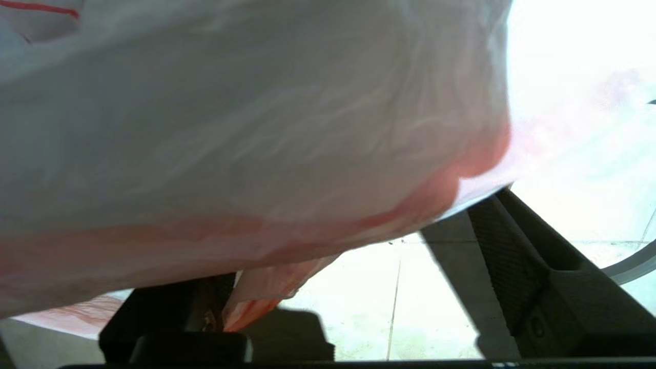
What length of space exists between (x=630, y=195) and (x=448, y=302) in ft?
0.821

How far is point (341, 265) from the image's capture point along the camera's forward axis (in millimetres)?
424

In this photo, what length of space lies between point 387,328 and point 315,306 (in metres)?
0.110

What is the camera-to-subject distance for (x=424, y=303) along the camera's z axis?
1.487ft

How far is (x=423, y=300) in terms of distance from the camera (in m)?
0.450

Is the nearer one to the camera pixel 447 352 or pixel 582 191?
pixel 582 191

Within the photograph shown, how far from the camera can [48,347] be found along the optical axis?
0.484m

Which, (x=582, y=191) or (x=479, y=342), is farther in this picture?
(x=479, y=342)

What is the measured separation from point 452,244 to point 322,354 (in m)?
0.254

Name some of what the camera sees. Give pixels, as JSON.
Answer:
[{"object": "white film", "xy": [246, 134]}]

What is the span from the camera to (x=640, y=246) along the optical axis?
1.366ft

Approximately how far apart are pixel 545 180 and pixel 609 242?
13.7cm

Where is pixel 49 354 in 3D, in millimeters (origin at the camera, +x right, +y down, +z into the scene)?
(-418, 251, 491)

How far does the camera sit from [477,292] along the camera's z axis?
44.5 cm

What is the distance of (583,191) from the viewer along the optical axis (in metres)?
0.381

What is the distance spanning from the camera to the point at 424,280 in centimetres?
43.6

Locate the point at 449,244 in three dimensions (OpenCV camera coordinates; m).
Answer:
(0.150, 0.072, 0.412)
